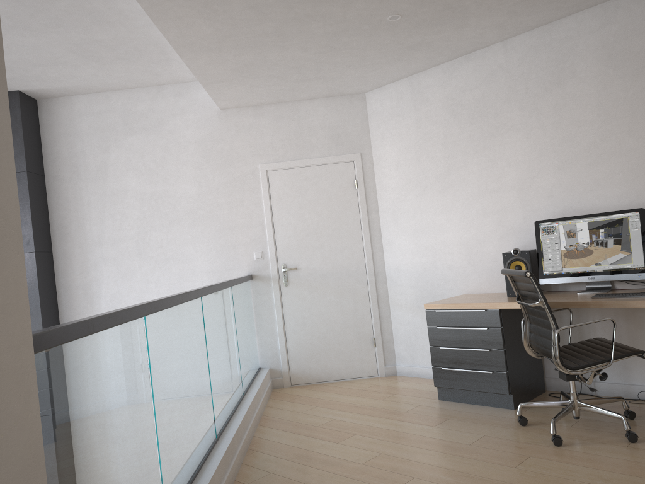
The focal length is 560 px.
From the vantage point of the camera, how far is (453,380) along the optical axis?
4.14 meters

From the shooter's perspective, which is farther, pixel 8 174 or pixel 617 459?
pixel 617 459

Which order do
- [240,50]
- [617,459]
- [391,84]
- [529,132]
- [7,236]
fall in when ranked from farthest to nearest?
[391,84] > [529,132] > [240,50] > [617,459] > [7,236]

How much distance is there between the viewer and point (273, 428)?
4.05m

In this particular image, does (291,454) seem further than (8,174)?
Yes

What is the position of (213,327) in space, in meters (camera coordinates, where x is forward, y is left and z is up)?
(3.52, 0.69, -0.54)

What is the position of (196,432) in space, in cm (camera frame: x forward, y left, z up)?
(288, 65, -98)

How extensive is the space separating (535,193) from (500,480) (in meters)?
2.23

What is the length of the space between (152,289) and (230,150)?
1.52 m

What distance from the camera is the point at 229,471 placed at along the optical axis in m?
3.06

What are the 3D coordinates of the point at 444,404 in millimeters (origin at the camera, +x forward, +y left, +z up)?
(4178, -912, -1213)

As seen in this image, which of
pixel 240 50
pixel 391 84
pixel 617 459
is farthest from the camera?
pixel 391 84

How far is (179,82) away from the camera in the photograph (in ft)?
17.5

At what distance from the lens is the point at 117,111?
537 centimetres

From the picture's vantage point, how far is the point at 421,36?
4.03 m

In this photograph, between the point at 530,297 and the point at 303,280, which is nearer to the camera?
the point at 530,297

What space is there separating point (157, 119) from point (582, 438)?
4.41 m

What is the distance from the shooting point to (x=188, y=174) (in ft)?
17.6

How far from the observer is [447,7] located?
11.8 ft

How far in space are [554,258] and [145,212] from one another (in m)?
3.64

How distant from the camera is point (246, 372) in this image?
455 cm

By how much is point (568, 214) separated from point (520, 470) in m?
1.97

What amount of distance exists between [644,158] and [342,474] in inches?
109
